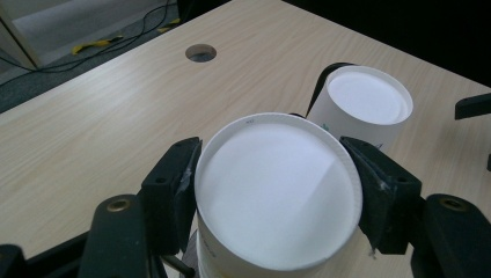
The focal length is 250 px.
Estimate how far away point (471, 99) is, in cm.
27.2
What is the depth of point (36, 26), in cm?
146.9
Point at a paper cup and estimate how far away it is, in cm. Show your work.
Pixel: (361, 108)
Endpoints: (325, 87), (401, 126)
Size in pixels = sqrt((401 - 325)**2 + (126 - 87)**2) = 85 px
Physical size ~ 4.9 cm
Depth = focal length * physical size / size in pixels = 250 * 4.9 / 85 = 14.4 cm
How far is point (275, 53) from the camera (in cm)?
41.2
